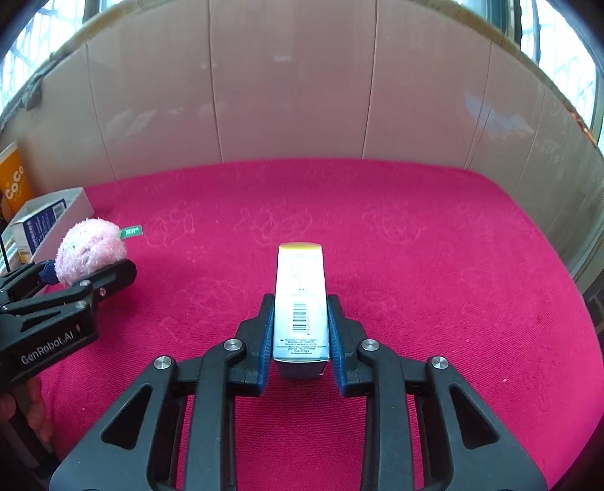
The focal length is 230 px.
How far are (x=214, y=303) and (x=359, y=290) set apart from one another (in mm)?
99

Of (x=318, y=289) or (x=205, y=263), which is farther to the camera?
(x=205, y=263)

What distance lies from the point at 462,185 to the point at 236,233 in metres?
0.307

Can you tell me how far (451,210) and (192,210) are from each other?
283mm

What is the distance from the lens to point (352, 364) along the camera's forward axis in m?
0.069

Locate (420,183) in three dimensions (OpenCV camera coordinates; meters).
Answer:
(0.154, -0.080, 0.259)

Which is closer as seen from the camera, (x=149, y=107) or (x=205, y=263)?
(x=205, y=263)

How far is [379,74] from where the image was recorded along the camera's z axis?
0.216 metres

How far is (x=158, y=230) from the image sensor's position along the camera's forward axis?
7.80 inches

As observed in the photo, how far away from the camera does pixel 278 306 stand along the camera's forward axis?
0.341ft

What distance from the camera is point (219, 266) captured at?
170mm

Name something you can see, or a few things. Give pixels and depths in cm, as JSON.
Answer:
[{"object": "carton", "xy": [300, 298], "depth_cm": 10.6}]

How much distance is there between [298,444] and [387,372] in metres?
0.073

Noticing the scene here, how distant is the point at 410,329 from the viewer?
0.132m

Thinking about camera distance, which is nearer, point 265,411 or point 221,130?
point 265,411

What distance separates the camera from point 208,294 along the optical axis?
0.501ft

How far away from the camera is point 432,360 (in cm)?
6.3

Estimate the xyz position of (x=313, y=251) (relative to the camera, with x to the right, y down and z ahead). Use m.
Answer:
(0.008, 0.002, 0.126)
